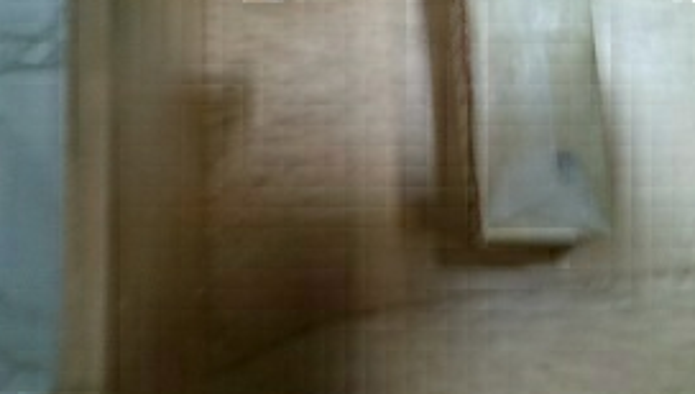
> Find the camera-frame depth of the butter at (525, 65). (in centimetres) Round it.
Roughly 19 centimeters.
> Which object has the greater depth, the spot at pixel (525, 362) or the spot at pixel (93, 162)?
The spot at pixel (525, 362) is more distant.
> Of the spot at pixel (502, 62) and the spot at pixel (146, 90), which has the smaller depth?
The spot at pixel (146, 90) is nearer the lens.
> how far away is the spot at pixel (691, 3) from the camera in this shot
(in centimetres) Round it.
The camera is 23 centimeters from the spot at pixel (691, 3).
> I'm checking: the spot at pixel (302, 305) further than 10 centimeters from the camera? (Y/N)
Y
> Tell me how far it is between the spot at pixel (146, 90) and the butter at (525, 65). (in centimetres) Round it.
They're about 9 centimeters apart.
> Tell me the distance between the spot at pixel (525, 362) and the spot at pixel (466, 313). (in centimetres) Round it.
The distance is about 2 centimeters.
